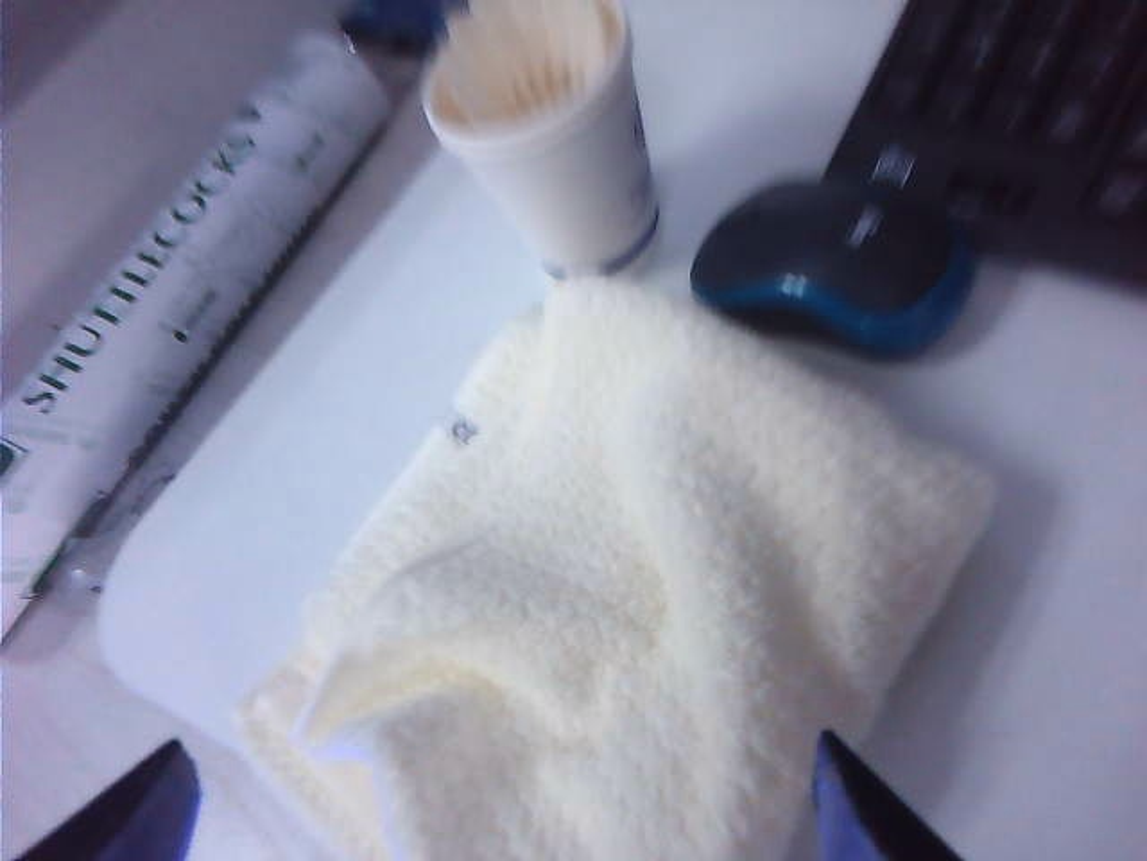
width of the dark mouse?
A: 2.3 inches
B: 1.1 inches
A
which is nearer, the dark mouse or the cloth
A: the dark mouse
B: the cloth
B
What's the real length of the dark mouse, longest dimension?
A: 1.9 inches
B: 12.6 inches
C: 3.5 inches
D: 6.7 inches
C
